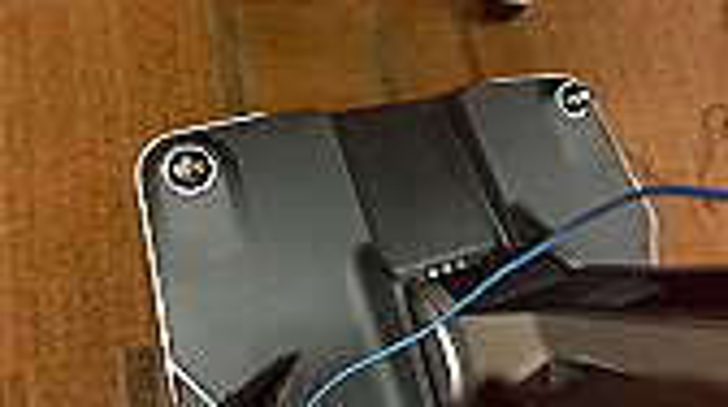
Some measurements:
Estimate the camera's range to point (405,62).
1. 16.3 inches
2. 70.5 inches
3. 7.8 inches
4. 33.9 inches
4
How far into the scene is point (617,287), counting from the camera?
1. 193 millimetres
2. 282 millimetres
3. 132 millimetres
2
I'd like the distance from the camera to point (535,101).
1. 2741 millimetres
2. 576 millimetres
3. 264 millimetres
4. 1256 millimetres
2
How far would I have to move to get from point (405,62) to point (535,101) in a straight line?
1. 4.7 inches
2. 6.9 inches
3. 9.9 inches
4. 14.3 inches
4
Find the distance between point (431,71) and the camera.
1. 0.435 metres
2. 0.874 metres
2
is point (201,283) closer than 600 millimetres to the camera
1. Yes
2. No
1
